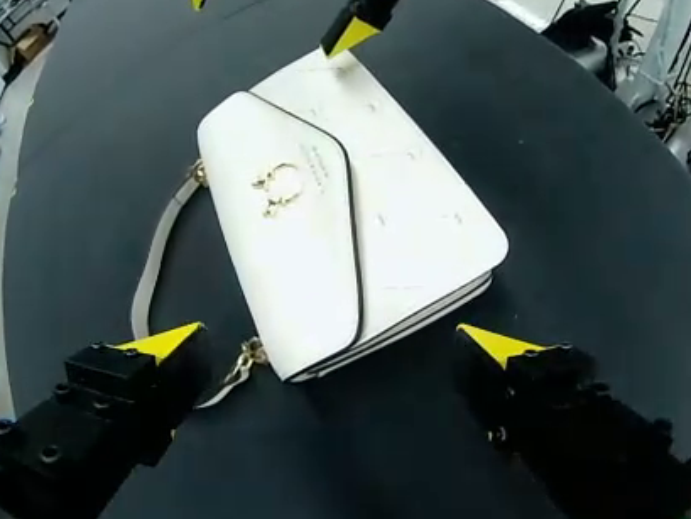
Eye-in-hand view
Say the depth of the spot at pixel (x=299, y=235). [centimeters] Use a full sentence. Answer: Looking through the camera, the spot at pixel (x=299, y=235) is about 18.6cm away.
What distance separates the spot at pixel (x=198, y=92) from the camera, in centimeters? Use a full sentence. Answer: In this image, the depth of the spot at pixel (x=198, y=92) is roughly 33.4cm.
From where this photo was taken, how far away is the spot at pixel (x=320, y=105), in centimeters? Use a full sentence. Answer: The estimated depth of the spot at pixel (x=320, y=105) from the camera is 21.7cm.
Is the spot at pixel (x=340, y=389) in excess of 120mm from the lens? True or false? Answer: true
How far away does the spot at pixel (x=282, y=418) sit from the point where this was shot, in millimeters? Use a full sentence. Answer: The distance from the camera to the spot at pixel (x=282, y=418) is 210mm.
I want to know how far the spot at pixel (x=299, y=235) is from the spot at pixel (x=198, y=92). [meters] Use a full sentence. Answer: From the spot at pixel (x=299, y=235) to the spot at pixel (x=198, y=92) it is 0.261m.
